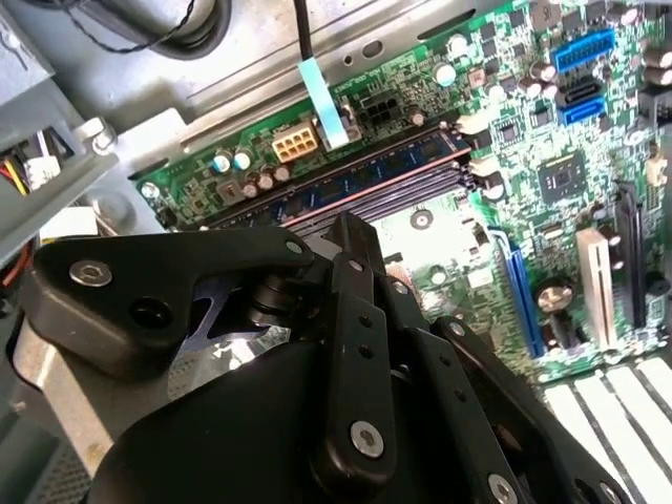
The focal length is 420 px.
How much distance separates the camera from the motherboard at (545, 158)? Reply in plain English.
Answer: Depth: 0.202 meters.
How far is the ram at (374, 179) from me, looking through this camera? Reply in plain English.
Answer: About 0.172 meters.
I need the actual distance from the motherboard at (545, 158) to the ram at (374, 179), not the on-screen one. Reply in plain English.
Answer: 0.093 meters
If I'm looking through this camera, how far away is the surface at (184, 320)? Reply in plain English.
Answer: Close to 0.072 meters.
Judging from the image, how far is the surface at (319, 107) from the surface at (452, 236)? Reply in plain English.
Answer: Looks like 0.103 meters.
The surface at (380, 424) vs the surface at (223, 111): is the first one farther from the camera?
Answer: no
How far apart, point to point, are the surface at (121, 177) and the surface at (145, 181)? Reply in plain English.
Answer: About 0.020 meters apart.
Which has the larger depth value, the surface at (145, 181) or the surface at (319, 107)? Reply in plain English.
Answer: I'd go with the surface at (145, 181).
